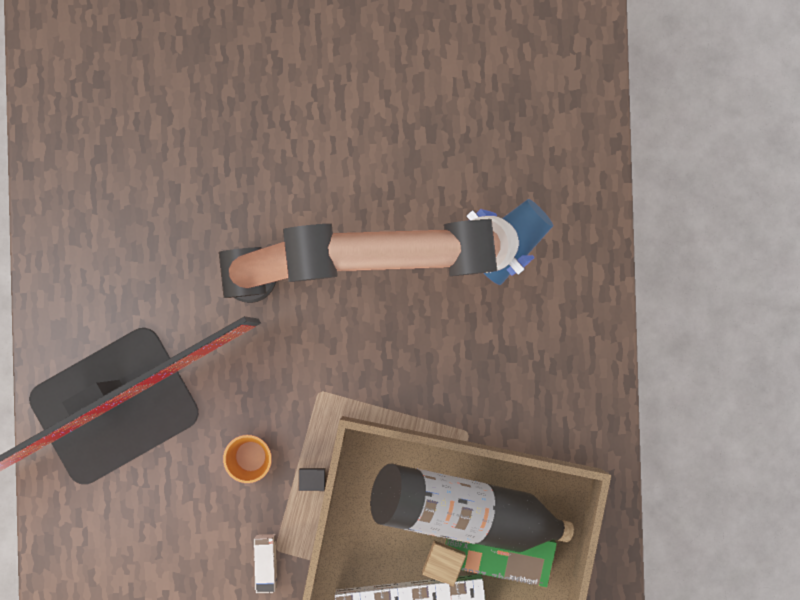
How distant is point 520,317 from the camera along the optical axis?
11.445ft

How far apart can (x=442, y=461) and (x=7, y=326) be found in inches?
44.89

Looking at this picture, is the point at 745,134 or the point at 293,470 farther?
the point at 745,134

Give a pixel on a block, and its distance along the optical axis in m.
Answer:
(443, 563), 3.335 m

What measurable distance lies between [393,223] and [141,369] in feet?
1.45

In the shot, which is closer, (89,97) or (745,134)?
(89,97)

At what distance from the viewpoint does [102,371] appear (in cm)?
347.6

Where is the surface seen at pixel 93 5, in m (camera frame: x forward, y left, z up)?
(3.497, 0.467, 0.448)

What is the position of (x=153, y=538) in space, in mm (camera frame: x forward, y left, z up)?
(3482, 374, -362)

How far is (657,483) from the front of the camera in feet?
14.01

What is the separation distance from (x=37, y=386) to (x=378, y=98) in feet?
2.22

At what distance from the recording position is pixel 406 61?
3.50m

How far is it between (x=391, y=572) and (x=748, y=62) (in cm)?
135.0

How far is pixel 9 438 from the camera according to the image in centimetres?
427.1

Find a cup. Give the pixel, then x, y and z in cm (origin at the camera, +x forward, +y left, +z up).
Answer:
(247, 459), at (348.0, 23.1, -24.2)

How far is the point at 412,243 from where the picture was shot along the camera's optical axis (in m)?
2.91

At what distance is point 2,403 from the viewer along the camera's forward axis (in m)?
4.27

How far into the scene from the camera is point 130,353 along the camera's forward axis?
11.407 feet
